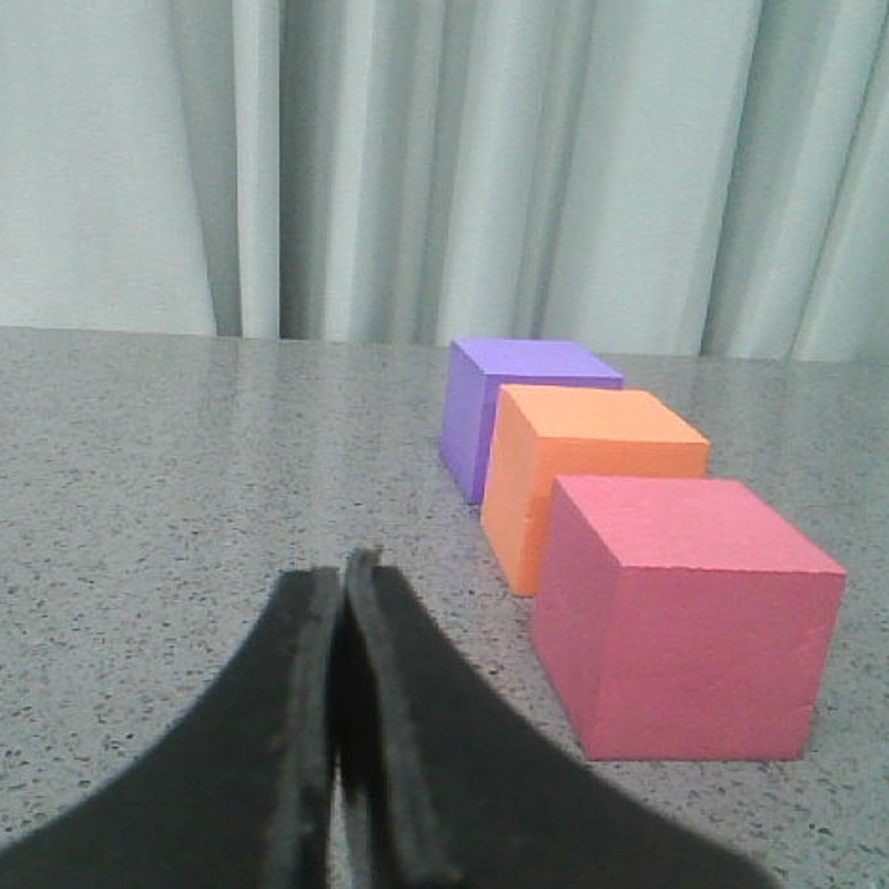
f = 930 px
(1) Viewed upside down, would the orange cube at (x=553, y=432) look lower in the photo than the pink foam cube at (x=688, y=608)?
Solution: Yes
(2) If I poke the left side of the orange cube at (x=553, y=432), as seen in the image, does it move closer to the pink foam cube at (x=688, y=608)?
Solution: Yes
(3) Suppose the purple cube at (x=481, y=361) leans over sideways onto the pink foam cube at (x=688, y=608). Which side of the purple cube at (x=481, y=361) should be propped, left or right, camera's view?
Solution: Right
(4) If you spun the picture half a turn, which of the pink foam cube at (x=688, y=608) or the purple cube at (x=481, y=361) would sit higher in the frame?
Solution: The pink foam cube
